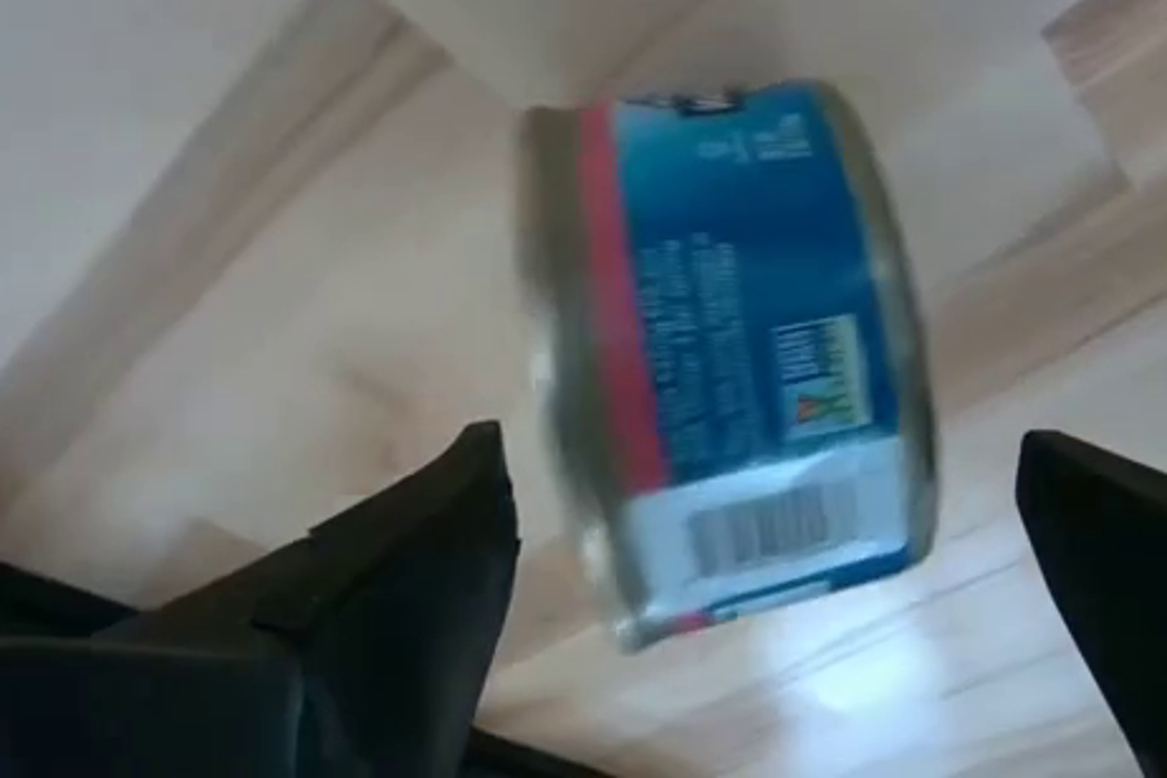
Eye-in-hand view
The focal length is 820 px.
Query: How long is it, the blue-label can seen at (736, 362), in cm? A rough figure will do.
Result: Approximately 6 centimeters.
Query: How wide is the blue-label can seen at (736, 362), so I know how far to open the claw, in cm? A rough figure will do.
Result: Just about 4 centimeters.
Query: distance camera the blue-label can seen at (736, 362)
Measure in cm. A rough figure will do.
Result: That's 9 centimeters.
